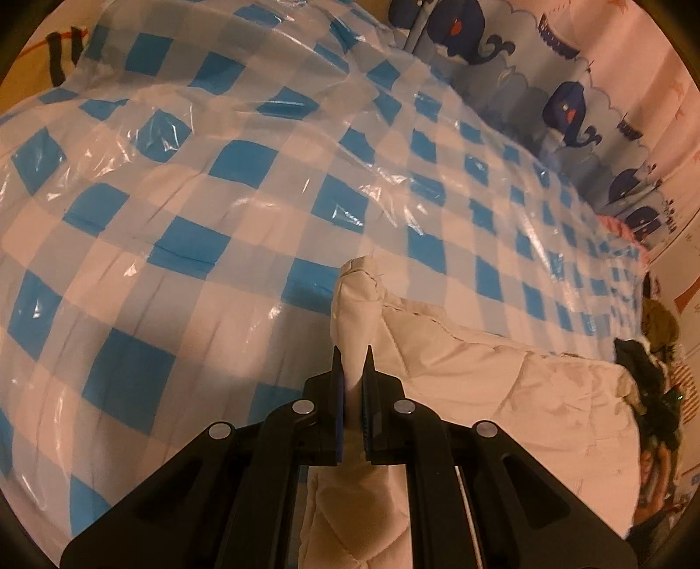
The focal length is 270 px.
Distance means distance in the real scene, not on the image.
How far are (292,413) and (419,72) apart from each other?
22.53 inches

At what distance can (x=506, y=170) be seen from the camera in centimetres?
45.4

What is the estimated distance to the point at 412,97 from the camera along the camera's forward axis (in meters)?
0.40

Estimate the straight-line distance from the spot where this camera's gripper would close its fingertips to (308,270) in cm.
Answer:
9.8

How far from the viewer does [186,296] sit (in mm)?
158

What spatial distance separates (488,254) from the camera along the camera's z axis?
35.3 cm

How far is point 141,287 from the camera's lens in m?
0.15

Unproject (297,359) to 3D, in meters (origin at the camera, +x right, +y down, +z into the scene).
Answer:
(-0.032, 0.046, 0.166)

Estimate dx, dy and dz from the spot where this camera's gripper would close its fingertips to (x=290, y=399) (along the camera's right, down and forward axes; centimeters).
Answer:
(-3.4, 3.2, 1.8)

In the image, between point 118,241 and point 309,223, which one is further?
point 309,223

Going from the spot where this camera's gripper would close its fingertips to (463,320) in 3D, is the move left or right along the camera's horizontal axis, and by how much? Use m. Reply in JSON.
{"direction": "right", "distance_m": 0.123}

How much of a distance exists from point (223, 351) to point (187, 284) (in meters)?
0.06

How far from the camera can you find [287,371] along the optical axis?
0.16m

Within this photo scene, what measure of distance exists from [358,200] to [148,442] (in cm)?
28.3

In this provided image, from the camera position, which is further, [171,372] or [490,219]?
[490,219]

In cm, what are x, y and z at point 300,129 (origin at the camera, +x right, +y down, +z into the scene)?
(-5.5, -18.2, 27.3)

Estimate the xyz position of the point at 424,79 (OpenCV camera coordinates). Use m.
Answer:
(0.150, -0.408, 0.402)

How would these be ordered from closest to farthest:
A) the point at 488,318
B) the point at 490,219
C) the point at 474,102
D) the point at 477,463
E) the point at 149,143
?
1. the point at 477,463
2. the point at 149,143
3. the point at 488,318
4. the point at 490,219
5. the point at 474,102

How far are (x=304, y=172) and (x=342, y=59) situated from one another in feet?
0.65

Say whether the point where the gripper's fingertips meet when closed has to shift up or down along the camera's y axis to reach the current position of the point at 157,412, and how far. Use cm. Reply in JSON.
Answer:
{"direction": "down", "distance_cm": 3.7}

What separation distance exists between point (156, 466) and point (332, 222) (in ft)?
0.79

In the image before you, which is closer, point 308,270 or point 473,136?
point 308,270

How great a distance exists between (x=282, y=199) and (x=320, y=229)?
4.6cm

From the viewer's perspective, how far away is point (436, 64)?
1.748 feet

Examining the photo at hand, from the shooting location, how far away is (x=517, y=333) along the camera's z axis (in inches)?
11.84

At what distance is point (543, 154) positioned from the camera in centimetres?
57.2

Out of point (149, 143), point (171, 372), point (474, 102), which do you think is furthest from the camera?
point (474, 102)
